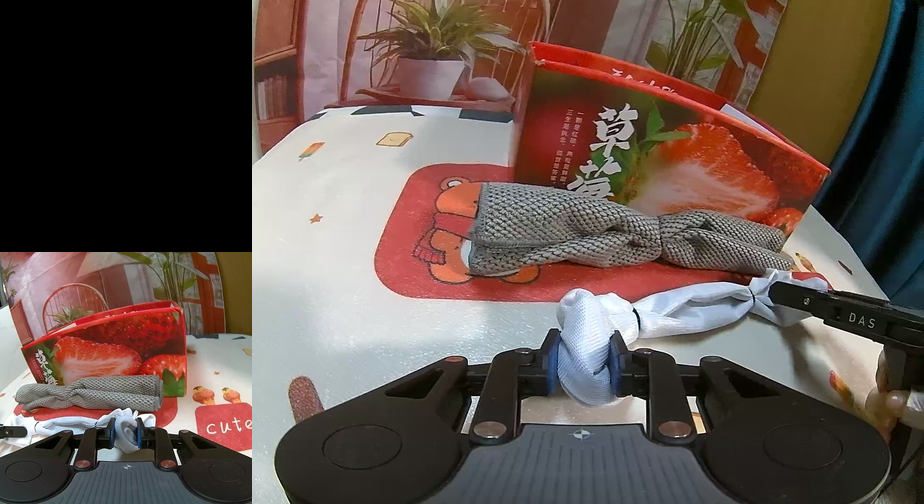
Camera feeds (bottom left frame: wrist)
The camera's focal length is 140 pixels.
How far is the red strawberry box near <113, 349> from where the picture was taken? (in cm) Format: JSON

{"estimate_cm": 19.6}

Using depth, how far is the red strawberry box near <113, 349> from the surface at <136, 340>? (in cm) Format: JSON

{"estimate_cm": 3.5}

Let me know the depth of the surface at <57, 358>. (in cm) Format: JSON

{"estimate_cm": 23.1}

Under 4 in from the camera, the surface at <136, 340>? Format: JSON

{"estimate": false}

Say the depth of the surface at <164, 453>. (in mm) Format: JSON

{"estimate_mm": 62}

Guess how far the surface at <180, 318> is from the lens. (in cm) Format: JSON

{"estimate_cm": 15.2}

